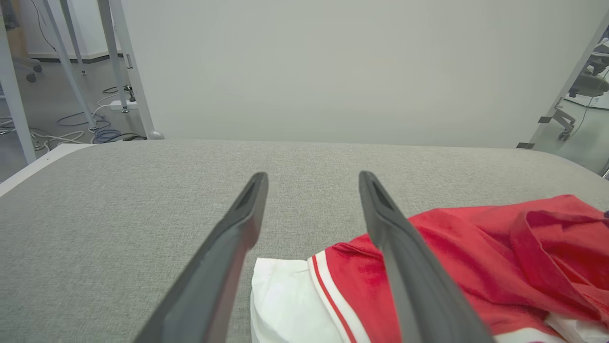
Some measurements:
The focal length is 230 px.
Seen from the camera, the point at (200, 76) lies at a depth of 23.3 inches.
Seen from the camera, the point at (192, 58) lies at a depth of 22.3 inches.
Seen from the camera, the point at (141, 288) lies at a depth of 7.6 inches.
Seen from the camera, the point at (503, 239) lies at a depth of 8.4 inches.
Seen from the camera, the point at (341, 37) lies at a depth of 21.6 inches.
